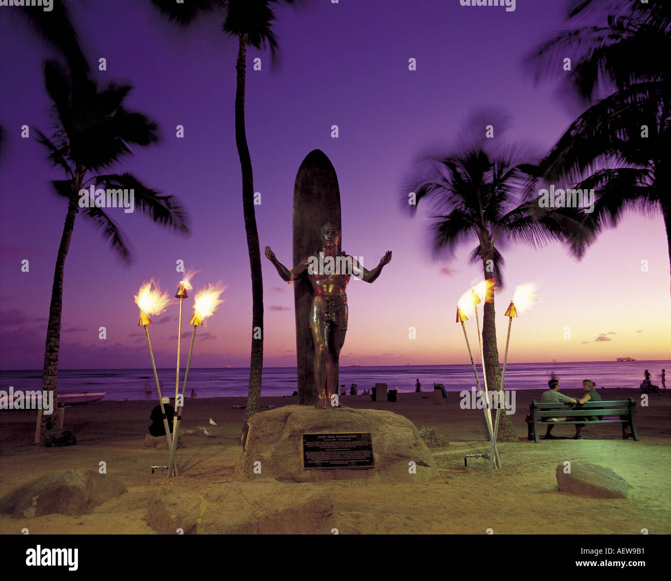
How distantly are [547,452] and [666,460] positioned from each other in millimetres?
1882

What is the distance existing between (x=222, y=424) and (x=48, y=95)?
1131 centimetres

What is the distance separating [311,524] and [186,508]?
117cm

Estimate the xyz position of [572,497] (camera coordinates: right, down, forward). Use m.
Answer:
(2.84, 2.47, 5.63)

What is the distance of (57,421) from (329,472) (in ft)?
32.2

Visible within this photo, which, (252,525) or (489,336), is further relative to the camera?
(489,336)

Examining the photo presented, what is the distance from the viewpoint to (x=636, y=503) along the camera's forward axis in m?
5.38

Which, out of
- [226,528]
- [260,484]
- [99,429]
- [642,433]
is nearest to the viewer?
[226,528]

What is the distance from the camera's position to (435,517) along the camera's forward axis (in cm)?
489

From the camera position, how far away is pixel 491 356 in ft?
40.3

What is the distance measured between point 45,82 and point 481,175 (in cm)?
1244

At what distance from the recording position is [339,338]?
7785mm

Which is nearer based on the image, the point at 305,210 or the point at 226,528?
the point at 226,528

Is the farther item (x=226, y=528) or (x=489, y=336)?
(x=489, y=336)

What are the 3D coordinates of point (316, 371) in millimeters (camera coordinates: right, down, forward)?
(-307, 1323, 7660)

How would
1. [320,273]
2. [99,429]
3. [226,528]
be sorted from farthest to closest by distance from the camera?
1. [99,429]
2. [320,273]
3. [226,528]

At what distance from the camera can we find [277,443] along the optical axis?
6.82m

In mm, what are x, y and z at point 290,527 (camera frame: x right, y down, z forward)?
(-407, 2135, 4246)

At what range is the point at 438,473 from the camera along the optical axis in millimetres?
7238

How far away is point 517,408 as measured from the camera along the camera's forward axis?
21.2m

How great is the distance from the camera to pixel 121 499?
565cm

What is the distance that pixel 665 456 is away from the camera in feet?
28.0
